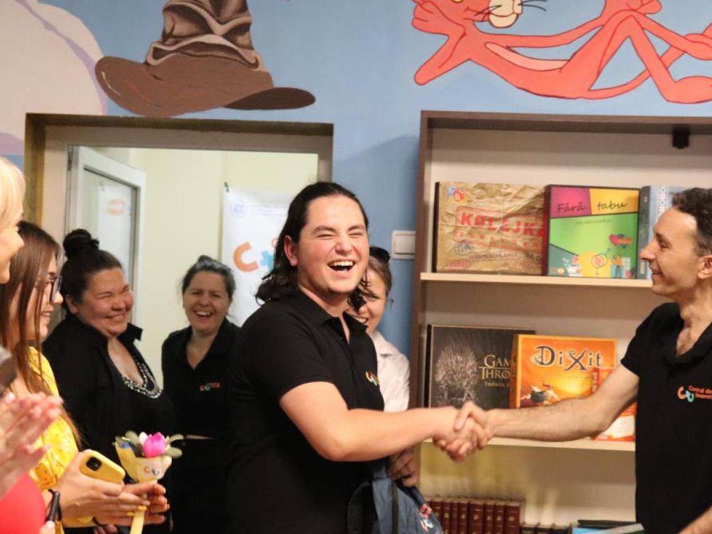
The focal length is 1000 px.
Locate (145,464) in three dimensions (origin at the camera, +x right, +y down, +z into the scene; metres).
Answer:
(-0.42, 0.40, 2.01)

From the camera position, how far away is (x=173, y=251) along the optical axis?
4.39 metres

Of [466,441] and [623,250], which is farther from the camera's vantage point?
[623,250]

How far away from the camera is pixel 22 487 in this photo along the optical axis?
140 centimetres

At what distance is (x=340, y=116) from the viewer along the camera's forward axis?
3.79 metres

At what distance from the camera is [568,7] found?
148 inches

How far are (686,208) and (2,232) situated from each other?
1579 millimetres

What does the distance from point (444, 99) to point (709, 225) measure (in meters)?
1.57

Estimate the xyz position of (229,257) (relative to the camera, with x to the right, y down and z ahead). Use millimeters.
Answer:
(-529, -40, 4213)

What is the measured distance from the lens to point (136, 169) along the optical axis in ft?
13.9

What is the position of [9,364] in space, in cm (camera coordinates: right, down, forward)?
(-34, 9, 98)

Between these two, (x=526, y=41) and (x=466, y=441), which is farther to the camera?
(x=526, y=41)

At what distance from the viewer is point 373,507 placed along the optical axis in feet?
6.23

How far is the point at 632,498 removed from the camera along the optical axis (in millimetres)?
3631

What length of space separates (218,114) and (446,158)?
88 centimetres

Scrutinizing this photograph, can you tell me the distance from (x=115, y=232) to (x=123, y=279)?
3.02 feet

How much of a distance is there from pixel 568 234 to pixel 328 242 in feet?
5.32

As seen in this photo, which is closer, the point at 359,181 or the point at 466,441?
the point at 466,441

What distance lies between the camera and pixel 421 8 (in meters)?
3.77

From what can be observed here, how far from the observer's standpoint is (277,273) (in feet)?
7.01

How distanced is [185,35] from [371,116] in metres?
0.77
